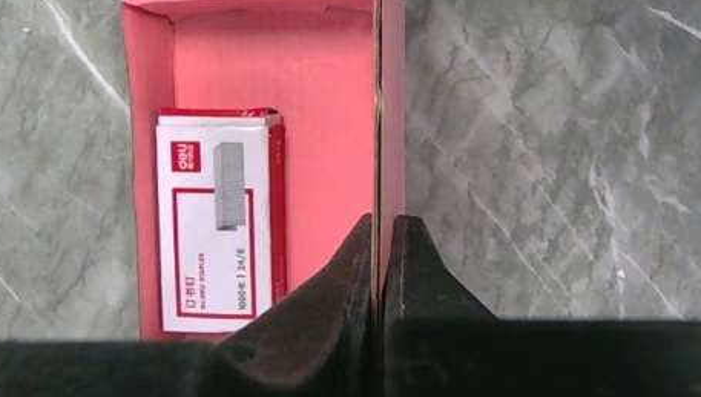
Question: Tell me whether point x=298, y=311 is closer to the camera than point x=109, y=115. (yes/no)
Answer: yes

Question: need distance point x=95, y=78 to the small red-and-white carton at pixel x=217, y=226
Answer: 7.0 centimeters

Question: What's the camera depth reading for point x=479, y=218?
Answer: 23.0 centimeters

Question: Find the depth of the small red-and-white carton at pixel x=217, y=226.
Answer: 21.9 centimeters

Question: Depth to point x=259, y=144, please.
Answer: 21.3 centimeters

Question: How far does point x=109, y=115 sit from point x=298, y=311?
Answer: 17.0 centimeters

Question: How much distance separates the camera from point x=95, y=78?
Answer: 23.7 centimeters

